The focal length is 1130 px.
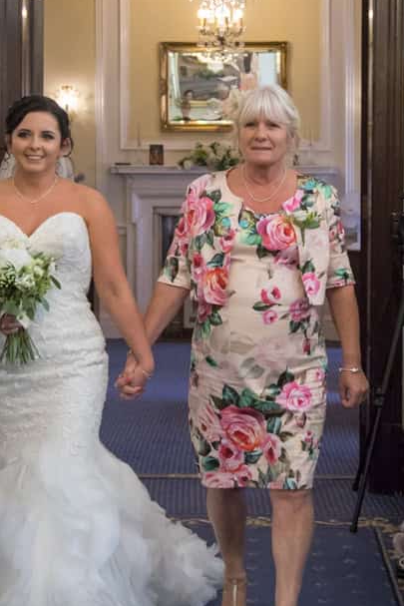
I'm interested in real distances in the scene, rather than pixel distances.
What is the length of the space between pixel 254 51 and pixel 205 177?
808cm

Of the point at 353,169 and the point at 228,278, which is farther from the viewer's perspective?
the point at 353,169

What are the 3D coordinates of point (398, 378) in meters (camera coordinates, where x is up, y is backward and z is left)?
(-0.38, -5.71, -0.98)

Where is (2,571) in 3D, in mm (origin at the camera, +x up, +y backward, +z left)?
(-809, -3459, 603)

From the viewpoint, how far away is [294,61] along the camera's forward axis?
37.7 ft

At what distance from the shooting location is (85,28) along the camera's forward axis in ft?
37.8

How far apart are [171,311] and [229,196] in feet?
1.43

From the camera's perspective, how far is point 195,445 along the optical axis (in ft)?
12.2

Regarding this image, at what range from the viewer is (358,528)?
516cm

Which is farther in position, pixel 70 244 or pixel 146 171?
pixel 146 171

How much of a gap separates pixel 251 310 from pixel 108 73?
27.8 feet

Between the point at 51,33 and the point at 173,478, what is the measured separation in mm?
6785

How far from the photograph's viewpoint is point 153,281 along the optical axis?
38.7ft

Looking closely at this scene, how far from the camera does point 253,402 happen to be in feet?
11.7

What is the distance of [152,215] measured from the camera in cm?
1166

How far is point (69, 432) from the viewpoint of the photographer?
145 inches

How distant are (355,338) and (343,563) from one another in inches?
55.4

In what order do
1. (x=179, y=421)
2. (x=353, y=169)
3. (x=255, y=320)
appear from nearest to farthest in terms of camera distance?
1. (x=255, y=320)
2. (x=179, y=421)
3. (x=353, y=169)

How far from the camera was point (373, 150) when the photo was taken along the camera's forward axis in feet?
18.4

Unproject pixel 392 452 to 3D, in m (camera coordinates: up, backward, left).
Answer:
(-0.75, -5.73, -0.95)

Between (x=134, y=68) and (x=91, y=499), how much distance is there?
339 inches

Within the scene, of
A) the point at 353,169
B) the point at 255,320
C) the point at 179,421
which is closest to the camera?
the point at 255,320

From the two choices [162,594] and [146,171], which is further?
[146,171]
